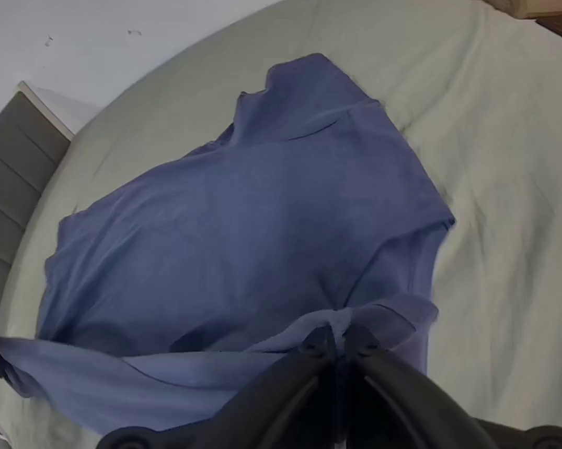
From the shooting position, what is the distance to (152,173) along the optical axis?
1.422 ft

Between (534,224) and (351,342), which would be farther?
(534,224)

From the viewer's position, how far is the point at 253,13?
78.5cm

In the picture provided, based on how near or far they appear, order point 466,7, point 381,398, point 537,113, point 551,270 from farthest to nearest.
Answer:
point 466,7 > point 537,113 > point 551,270 > point 381,398

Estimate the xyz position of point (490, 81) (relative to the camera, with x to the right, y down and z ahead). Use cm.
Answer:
(22.2, -15.8, 24.1)

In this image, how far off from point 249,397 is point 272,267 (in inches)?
6.91

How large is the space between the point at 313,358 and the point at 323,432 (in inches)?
0.99

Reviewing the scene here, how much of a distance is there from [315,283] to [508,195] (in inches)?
6.55

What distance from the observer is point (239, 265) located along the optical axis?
0.26m

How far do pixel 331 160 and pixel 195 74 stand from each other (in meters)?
0.53

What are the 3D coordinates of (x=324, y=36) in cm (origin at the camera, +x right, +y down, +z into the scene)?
(6.5, -33.4, 45.6)

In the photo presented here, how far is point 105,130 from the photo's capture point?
0.79 m

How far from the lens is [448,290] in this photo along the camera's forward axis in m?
0.17

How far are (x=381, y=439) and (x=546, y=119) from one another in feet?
0.98

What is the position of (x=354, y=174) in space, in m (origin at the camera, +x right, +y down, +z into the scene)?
(0.064, -0.044, 0.255)

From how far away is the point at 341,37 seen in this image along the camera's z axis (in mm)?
428

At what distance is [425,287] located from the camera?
0.596 feet

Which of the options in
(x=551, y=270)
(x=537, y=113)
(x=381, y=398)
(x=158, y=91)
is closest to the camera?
(x=381, y=398)

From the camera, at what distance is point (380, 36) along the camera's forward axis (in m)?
0.38

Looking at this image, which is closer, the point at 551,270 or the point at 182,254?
the point at 551,270

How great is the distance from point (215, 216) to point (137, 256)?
0.12m

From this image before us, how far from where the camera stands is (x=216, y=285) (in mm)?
263

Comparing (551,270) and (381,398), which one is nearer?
(381,398)
